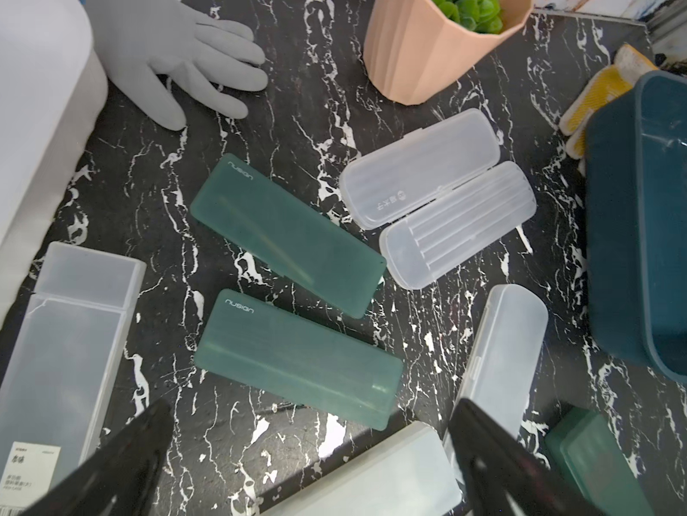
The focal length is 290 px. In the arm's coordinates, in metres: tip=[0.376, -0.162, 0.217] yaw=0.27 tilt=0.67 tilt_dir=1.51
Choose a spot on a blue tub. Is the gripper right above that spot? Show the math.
Blue tub: pixel (639, 296)
Spot straight below the gripper: (266, 343)
Gap right in the picture: about 0.395 m
Gap up in the picture: about 0.039 m
Picture right, in the arm's axes = (cos(yaw), sin(yaw)) = (cos(0.27), sin(0.27)) = (0.964, 0.267)
Picture up, in the arm's axes = (-sin(yaw), cos(yaw)) = (-0.267, 0.964)
Move = gap right * picture right + gap up * picture up = 0.395 * (0.964, 0.267) + 0.039 * (-0.267, 0.964) = (0.370, 0.143) m
Goal = tip + move = (0.376, -0.162) + (0.370, 0.143) = (0.746, -0.019) m
Distance to move = sqrt(0.370^2 + 0.143^2) = 0.397 m
Lined up (within 0.02 m)? 0.397 >= 0.02, so no
